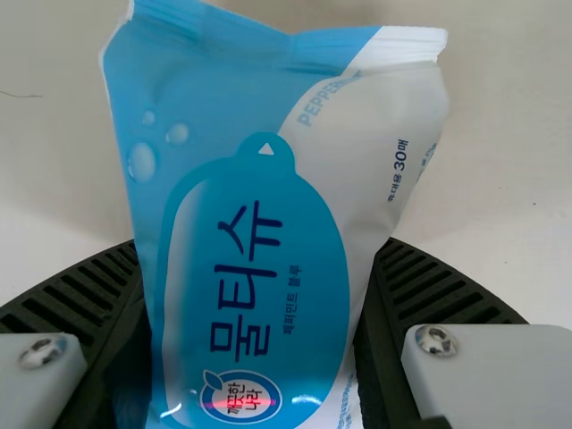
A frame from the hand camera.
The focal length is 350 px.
Query: Farther one, the wet wipes pack near (242, 192) or the surface at (433, 161)?
Result: the surface at (433, 161)
Query: what depth is the surface at (533, 404) at
Report lengths in cm. Roughly is fine.
Result: 5 cm
Query: From where this photo was taken, how far away is the surface at (71, 147)? Report lengths in cm. Roughly is fine.
Result: 12 cm
Query: From the camera, how far is the surface at (396, 366)? Report lengths in cm. Roughly is fine.
Result: 7 cm
